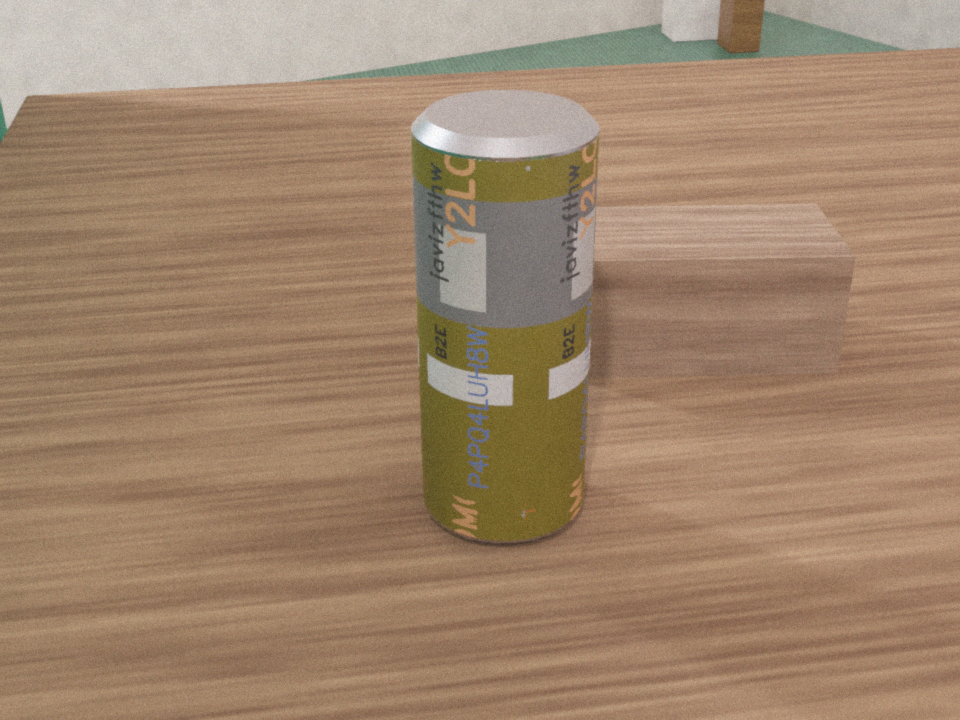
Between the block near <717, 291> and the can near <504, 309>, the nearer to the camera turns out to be the can.
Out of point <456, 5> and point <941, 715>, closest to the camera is point <941, 715>.
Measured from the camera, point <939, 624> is 0.35m away.
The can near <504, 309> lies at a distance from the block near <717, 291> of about 0.15m.
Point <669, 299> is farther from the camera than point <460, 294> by 0.12m.
